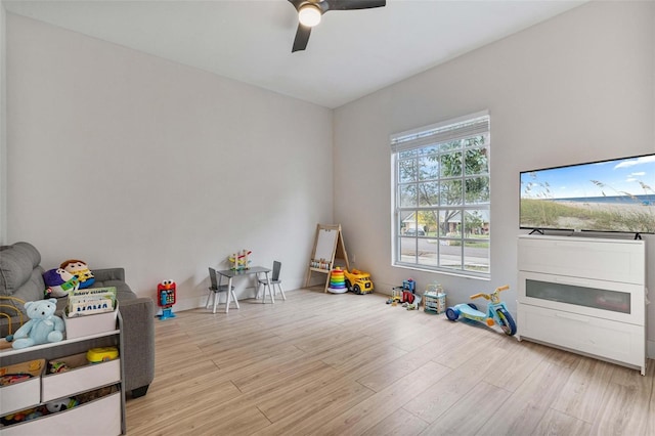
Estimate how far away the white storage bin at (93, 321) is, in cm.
156.5
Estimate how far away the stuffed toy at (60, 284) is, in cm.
262.3
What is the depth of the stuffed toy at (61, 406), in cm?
154.4
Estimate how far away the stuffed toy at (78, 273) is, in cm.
281.0
